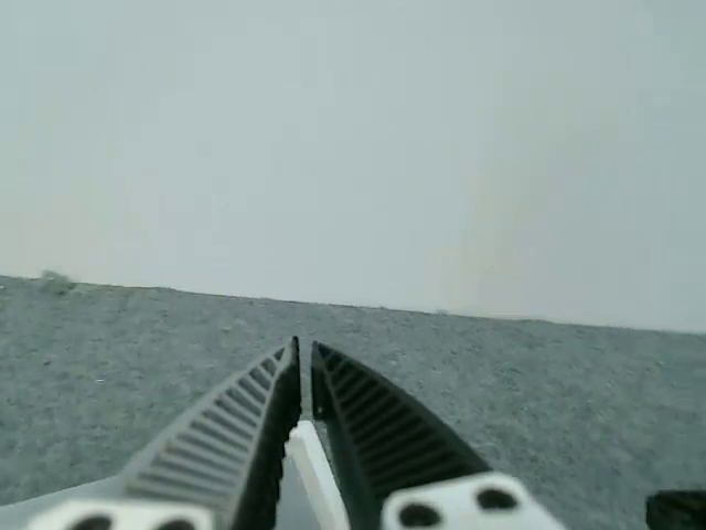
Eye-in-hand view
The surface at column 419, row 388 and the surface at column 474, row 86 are 10.0 inches apart.
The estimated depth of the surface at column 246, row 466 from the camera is 3.3 inches.
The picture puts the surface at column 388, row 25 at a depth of 15.9 inches.
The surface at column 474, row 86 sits 16.5 inches from the camera.
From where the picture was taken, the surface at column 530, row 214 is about 18.5 inches away.
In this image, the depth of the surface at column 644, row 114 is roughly 16.9 inches.
